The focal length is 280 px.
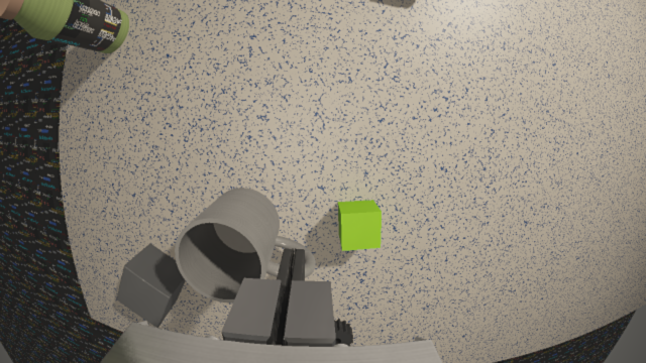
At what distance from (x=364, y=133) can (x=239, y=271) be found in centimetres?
16.5

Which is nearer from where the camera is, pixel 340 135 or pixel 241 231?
pixel 241 231

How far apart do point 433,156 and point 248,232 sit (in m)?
0.18

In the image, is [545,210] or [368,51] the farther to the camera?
[545,210]

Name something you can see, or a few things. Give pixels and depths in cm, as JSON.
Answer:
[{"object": "bottle", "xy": [71, 22], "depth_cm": 13.0}, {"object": "mug", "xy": [227, 250], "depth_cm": 25.1}, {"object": "cube", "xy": [359, 225], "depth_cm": 22.5}]

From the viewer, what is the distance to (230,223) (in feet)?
0.56

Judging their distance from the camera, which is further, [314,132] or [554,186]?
[554,186]

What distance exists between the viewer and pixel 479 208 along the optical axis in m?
0.26

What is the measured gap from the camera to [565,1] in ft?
0.67

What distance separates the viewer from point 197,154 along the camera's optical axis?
0.24 meters

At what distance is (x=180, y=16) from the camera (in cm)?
20.9

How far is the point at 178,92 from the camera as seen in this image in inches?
8.92

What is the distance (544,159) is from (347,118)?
0.796 ft

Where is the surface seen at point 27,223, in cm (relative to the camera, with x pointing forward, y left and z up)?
(110.0, 204.4, -29.0)

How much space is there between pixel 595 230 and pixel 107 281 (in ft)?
2.37

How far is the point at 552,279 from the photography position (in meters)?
0.29

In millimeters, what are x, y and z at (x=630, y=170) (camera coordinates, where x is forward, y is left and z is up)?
(262, -534, 18)

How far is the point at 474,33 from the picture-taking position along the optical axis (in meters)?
0.22
